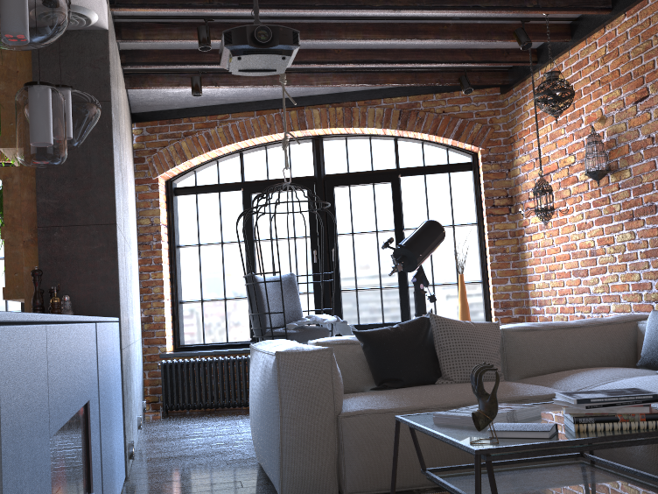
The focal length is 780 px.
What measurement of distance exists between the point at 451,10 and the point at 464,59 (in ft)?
3.72

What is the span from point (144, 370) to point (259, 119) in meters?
2.47

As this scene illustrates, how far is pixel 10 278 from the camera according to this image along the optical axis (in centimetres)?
414

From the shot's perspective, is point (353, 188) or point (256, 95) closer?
point (256, 95)

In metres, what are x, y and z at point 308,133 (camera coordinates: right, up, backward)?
(-0.19, 1.03, -7.04)

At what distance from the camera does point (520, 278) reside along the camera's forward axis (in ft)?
21.8

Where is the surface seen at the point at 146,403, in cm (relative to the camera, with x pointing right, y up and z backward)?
(-163, -140, -691)

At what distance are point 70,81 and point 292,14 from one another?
61.9 inches

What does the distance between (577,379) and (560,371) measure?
486 mm

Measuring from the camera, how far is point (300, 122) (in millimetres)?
6918

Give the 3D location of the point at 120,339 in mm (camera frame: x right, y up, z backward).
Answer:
(-1104, -488, -4075)

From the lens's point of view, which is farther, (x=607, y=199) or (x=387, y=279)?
(x=387, y=279)

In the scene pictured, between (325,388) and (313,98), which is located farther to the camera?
(313,98)

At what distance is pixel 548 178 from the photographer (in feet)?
19.9

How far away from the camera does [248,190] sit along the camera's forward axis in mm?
7219

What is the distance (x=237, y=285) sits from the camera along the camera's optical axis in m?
44.5

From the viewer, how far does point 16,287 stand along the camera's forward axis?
4141mm

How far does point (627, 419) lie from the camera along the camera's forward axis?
2.28 metres

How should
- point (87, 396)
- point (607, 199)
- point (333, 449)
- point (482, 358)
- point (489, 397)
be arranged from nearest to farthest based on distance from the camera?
point (489, 397) < point (87, 396) < point (333, 449) < point (482, 358) < point (607, 199)

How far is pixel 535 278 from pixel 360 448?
135 inches

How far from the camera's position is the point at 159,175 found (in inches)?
277

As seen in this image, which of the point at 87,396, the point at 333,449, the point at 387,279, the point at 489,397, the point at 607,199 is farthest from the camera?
the point at 387,279

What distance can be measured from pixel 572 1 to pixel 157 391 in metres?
4.62
